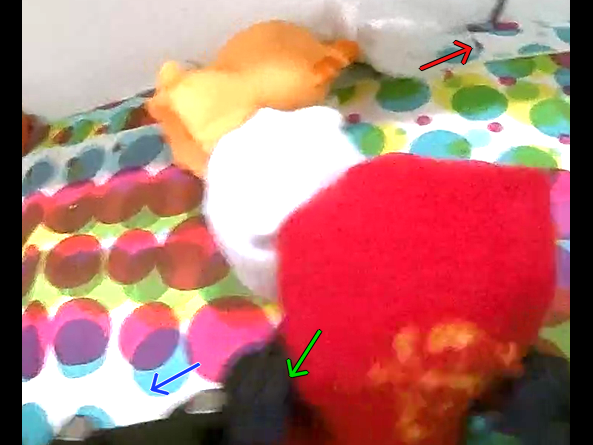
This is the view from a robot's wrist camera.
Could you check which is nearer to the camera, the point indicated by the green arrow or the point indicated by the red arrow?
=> the point indicated by the green arrow
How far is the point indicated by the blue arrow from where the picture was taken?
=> about 13.6 cm
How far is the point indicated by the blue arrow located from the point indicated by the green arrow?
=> about 7.1 cm
